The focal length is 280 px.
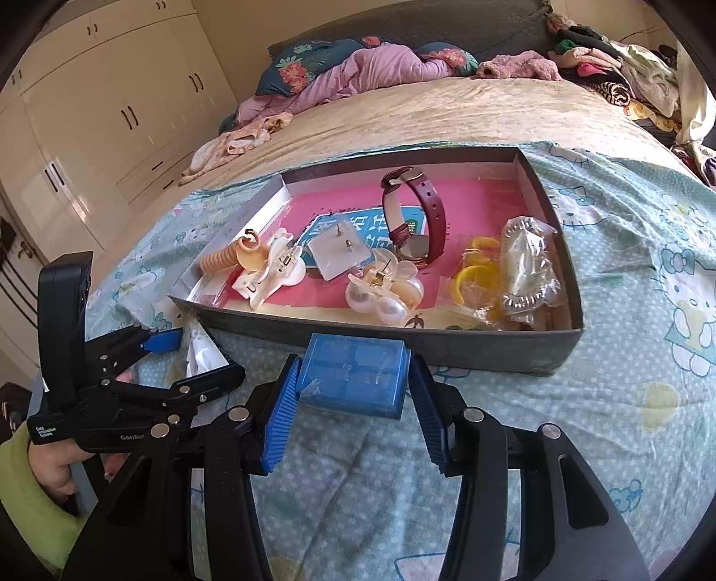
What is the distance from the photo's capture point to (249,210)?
0.30 meters

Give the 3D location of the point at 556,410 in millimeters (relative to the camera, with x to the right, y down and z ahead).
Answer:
(101, 59, 102)

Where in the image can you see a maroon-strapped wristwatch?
(416, 215)

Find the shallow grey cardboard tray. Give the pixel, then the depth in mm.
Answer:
(448, 347), 121 mm

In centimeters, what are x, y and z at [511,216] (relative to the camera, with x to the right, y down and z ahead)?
(13.4, -6.7, 20.3)

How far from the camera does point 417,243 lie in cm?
19.7

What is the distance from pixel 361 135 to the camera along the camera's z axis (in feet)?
1.61

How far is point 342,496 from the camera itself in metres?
0.11

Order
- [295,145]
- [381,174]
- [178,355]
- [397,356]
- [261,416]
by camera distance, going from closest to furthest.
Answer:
1. [261,416]
2. [397,356]
3. [178,355]
4. [381,174]
5. [295,145]

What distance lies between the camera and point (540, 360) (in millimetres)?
109

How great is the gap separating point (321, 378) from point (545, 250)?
0.14 metres

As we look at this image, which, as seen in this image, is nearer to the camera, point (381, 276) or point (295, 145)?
point (381, 276)

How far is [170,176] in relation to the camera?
5.864 feet

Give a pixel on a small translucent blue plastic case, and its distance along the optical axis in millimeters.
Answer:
(356, 373), 104 millimeters

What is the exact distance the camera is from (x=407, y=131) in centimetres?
44.0

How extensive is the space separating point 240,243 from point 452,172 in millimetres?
225

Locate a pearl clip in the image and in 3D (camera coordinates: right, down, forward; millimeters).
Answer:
(387, 297), at (18, 2, 152)

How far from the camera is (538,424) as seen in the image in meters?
0.10

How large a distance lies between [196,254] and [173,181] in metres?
2.20

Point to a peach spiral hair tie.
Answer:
(222, 259)

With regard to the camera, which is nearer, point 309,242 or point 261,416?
point 261,416

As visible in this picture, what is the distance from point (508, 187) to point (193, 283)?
328mm
